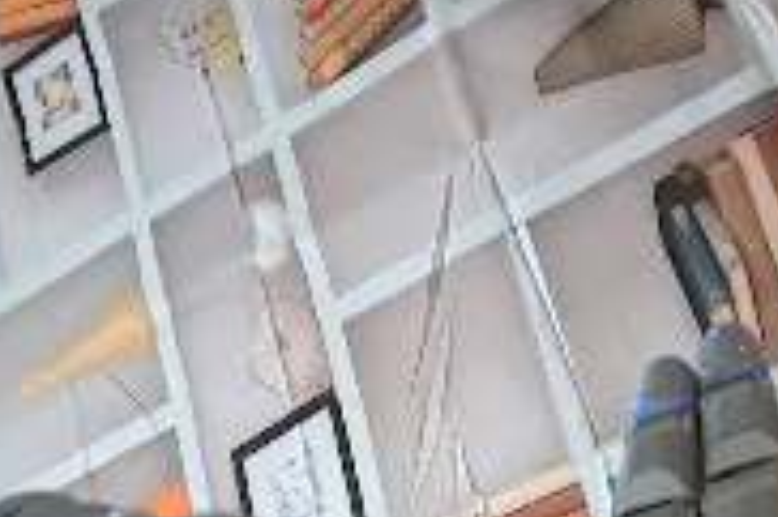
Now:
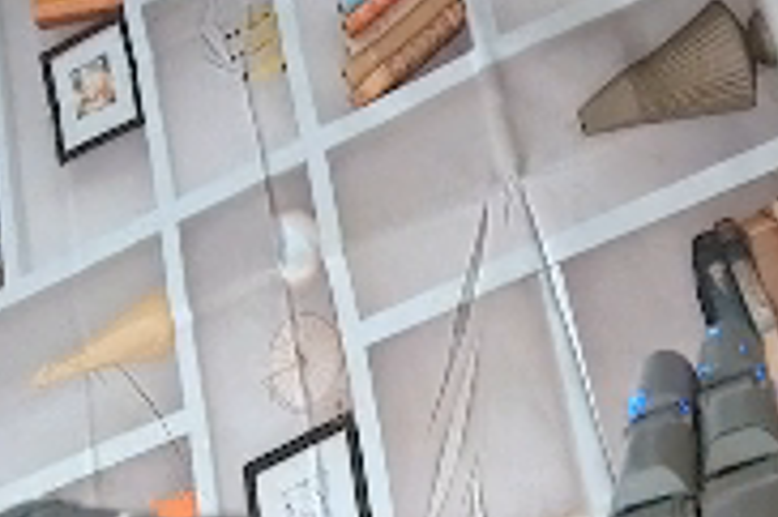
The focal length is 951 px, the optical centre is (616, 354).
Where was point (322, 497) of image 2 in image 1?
[310, 475]
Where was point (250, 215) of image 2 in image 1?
[220, 207]
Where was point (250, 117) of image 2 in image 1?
[213, 111]
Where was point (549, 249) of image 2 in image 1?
[514, 210]
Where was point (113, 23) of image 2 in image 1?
[71, 32]
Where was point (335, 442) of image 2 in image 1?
[319, 420]
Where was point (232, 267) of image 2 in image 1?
[207, 259]
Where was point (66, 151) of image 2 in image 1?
[34, 163]
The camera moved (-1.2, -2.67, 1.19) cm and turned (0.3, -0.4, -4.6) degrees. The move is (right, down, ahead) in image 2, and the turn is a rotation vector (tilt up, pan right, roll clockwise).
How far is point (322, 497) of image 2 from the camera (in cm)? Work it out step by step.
In image 1: (310, 475)
Lens distortion: small, but non-square pixels can throw off triangulation
Depth ≈ 65.3 cm
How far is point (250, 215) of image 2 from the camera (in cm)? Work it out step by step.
In image 1: (220, 207)
Lens distortion: small, but non-square pixels can throw off triangulation
Depth ≈ 72.5 cm
